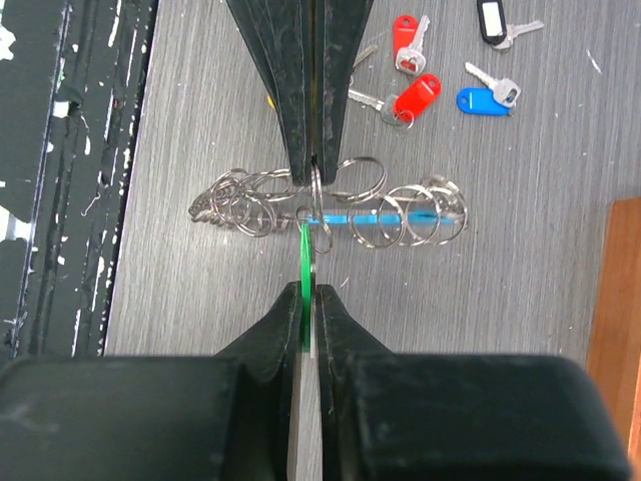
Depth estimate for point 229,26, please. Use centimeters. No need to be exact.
31

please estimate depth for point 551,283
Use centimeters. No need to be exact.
34

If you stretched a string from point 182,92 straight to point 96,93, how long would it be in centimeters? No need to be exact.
6

